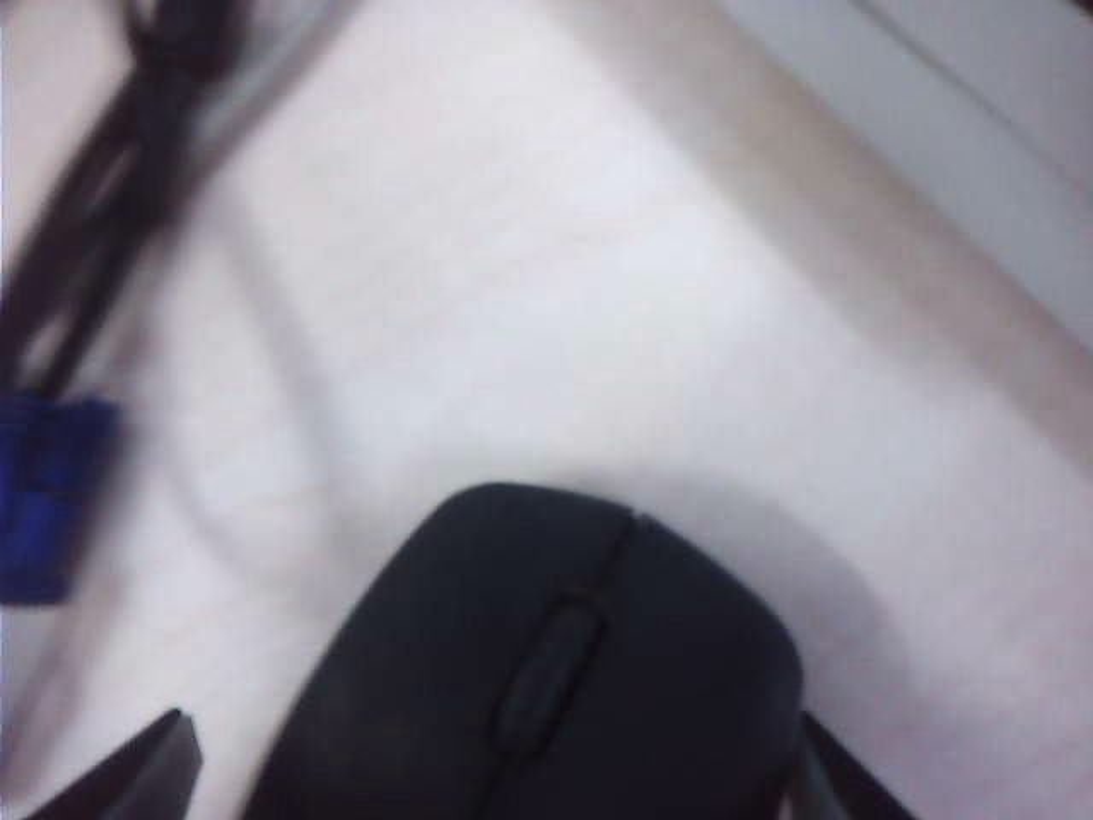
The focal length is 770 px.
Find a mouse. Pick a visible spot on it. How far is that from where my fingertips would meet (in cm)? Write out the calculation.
Where the fingertips would meet: pixel (485, 722), depth: about 9.5 cm
Mouse: pixel (549, 658), depth: about 9.0 cm
Forward = object depth - fingertip depth = 9.0 - 9.5 = -0.5 cm
Right of the fingertips: about 0.8 cm
Down from the fingertips: about -0.9 cm
Total distance = sqrt(forward^2 + right^2 + down^2) = sqrt((-0.5)^2 + 0.8^2 + (-0.9)^2) = 1.3 cm
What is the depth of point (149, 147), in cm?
14.4
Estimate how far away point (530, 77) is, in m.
0.142
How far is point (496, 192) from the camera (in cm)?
13.9
